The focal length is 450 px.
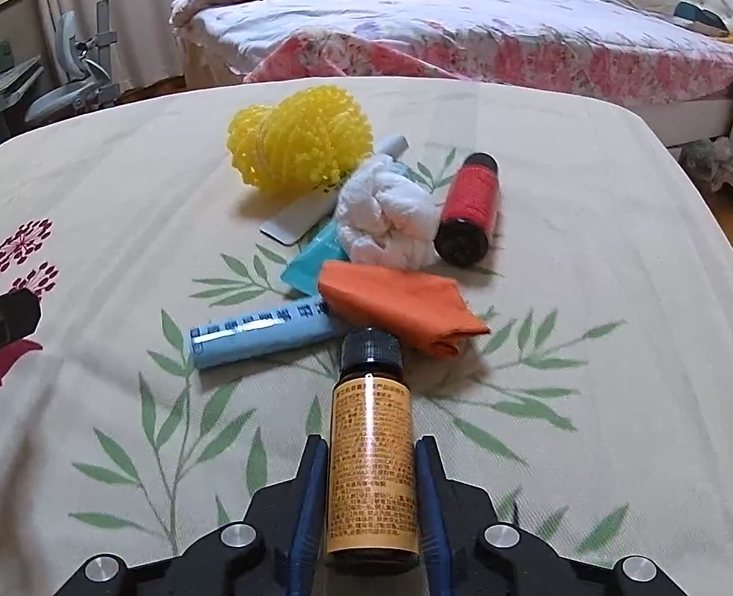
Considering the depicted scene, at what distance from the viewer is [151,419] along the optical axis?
0.140 m

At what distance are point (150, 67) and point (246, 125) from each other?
2818 millimetres

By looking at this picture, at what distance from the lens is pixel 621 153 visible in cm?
26.1

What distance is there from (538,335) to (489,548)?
0.101m

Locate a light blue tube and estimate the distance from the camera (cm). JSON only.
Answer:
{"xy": [262, 336], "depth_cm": 15.0}

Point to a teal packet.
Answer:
[313,259]

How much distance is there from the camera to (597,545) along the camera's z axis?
0.330 feet

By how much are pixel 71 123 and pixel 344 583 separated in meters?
0.541

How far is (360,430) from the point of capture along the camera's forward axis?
109 mm

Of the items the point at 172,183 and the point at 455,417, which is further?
the point at 172,183

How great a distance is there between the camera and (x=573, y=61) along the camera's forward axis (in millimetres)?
765

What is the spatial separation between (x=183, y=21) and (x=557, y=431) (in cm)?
172.4

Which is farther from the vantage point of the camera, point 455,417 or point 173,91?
point 173,91

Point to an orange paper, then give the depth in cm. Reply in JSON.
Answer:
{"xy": [401, 307], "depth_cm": 14.8}

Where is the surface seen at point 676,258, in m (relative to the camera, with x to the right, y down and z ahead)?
(0.151, -0.023, 0.183)

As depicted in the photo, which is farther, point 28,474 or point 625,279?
point 625,279

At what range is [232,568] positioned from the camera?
0.065 metres

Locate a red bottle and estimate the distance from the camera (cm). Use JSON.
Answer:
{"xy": [467, 208], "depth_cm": 17.9}

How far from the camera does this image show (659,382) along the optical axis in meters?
0.136

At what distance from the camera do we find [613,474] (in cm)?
11.5

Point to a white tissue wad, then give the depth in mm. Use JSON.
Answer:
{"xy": [387, 219], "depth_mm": 164}

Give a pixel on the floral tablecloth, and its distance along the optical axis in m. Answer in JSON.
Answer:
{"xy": [592, 307], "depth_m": 0.165}

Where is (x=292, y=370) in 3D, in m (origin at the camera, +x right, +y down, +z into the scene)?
(-0.025, 0.025, 0.153)
